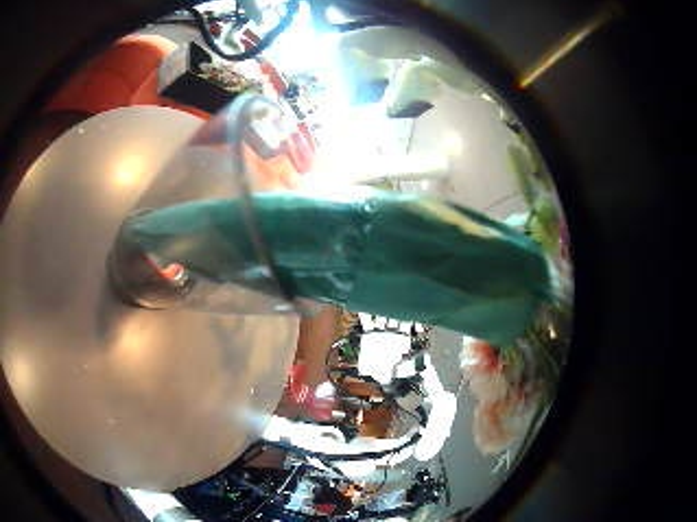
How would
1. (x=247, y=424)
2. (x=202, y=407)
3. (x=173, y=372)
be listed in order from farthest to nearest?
(x=247, y=424)
(x=202, y=407)
(x=173, y=372)

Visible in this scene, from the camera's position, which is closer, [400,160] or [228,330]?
[228,330]

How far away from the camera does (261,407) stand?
0.30 metres

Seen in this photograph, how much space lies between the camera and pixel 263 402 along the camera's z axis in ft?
1.04

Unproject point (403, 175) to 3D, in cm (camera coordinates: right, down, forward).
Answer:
(111.6, -159.2, 307.3)

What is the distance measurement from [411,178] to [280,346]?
3.60 meters

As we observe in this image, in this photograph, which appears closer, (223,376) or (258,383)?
(223,376)

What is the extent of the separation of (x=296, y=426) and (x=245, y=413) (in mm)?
201

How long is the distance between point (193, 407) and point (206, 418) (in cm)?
4.7

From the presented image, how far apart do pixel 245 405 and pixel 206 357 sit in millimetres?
196

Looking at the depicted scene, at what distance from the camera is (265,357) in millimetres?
373

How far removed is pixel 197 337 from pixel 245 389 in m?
0.21

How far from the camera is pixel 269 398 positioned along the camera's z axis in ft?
1.16

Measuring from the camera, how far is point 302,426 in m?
0.34

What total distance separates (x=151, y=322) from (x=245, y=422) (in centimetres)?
35.8

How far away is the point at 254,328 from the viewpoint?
0.35 m

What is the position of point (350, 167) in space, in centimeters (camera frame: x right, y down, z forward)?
(14.7, -176.3, 302.1)

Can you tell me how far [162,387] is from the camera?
81mm

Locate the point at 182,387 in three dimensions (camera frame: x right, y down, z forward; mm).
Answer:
(-246, 204, 115)

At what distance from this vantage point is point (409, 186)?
4.52 m

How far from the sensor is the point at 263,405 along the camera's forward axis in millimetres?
315

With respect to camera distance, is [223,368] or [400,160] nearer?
[223,368]

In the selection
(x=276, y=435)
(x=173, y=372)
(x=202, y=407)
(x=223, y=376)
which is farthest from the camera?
(x=276, y=435)
